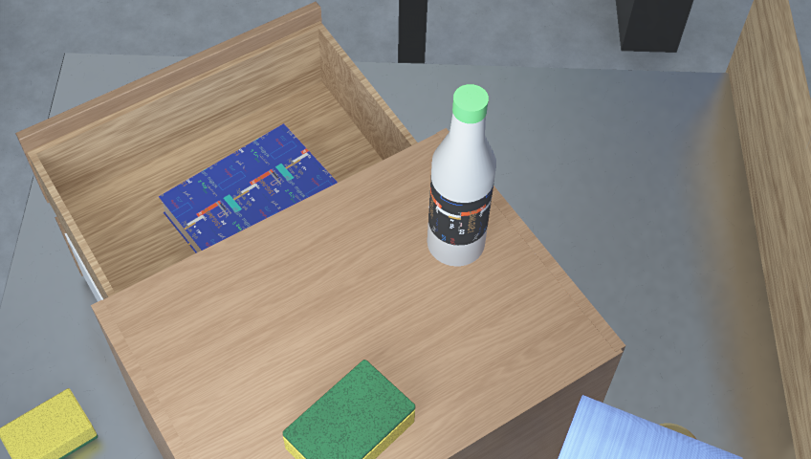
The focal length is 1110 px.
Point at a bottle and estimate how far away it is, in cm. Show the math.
Location: (462, 183)
Endpoints: (432, 172), (494, 177)
Size in pixels = √((494 − 432)² + (177 − 172)²) = 62 px
Physical size ≈ 5.7 cm
Depth = focal length × physical size / size in pixels = 1110 × 5.7 / 62 = 102.0 cm
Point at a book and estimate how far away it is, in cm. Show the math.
Location: (244, 188)
Endpoints: (178, 230), (310, 153)
Size in pixels = √((310 − 178)² + (230 − 153)²) = 153 px
Physical size ≈ 18.2 cm
Depth = focal length × physical size / size in pixels = 1110 × 18.2 / 153 = 132.0 cm
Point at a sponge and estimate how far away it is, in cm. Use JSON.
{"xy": [352, 419], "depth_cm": 100.1}
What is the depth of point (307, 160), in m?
1.33
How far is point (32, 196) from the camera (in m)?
1.52
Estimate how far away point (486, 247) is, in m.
1.15
